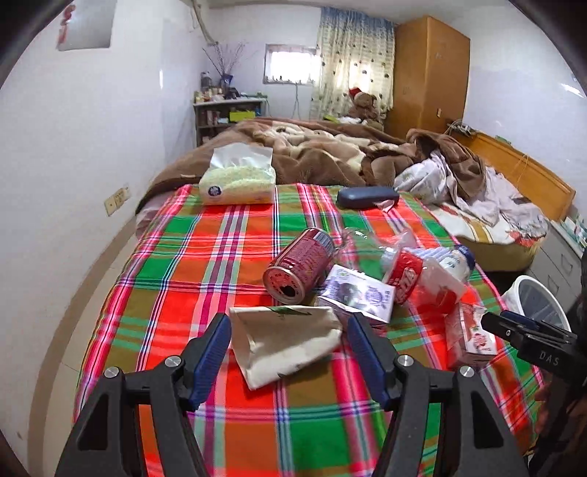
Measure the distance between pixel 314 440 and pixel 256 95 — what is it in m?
2.726

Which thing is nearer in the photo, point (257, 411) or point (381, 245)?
point (257, 411)

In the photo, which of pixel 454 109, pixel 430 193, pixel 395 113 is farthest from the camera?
pixel 395 113

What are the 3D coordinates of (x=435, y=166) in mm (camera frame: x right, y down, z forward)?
(558, -352, 691)

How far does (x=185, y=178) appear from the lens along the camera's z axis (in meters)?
0.484

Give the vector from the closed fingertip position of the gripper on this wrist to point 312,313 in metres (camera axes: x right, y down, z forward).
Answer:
(0.017, 0.011, 0.049)

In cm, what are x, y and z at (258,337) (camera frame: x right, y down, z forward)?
(-2.6, 6.4, 17.3)

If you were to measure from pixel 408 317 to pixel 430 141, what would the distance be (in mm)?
997

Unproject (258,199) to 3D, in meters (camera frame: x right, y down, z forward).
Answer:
(-0.057, -0.102, 0.386)

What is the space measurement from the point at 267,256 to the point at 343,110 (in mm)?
2575

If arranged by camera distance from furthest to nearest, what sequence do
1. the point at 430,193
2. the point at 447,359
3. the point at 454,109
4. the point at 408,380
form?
the point at 454,109 > the point at 430,193 > the point at 447,359 > the point at 408,380

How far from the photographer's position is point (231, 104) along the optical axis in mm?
1891

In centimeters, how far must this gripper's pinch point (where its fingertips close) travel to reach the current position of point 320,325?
6.0

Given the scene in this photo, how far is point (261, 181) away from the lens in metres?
0.376

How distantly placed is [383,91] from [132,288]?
284.7cm

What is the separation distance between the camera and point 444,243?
1.133 ft

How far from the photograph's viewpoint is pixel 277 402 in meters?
0.154

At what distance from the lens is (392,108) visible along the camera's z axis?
1974 mm

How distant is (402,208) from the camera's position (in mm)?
431

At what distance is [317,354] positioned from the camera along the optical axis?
171 millimetres

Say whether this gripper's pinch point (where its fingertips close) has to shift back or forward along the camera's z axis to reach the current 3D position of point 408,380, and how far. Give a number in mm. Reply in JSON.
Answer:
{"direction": "back", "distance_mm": 69}

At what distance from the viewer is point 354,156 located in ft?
2.578

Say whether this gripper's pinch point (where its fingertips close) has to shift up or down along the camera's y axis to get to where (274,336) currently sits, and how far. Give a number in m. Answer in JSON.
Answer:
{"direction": "down", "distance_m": 0.029}

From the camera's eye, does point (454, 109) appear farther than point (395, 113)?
No

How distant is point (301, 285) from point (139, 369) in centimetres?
17.5

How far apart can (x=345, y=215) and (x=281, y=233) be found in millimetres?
126

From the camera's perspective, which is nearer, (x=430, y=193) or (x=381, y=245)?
(x=381, y=245)
